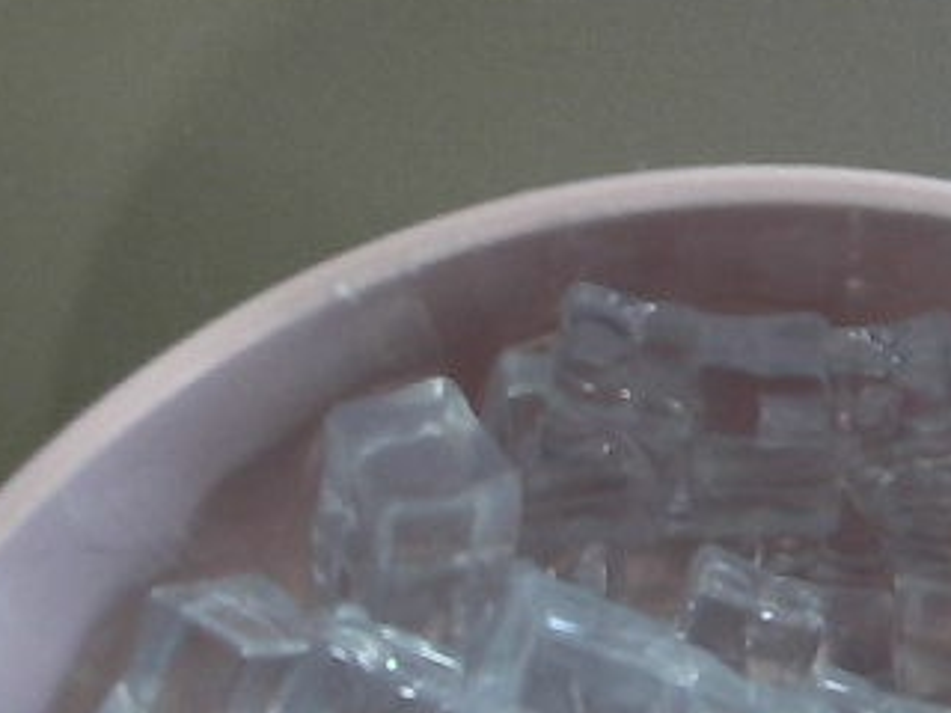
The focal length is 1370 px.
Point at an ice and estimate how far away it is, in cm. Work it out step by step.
Position in the image: (417, 509)
Endpoints: (405, 625), (433, 377)
Apparent size = √((433 − 405)² + (625 − 377)²) = 250 px
True size ≈ 3.2 cm
Depth = focal length × true size / apparent size = 1370 × 3.2 / 250 = 17.5 cm
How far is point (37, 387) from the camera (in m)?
0.222
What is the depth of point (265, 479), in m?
0.182
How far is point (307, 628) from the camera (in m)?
0.178
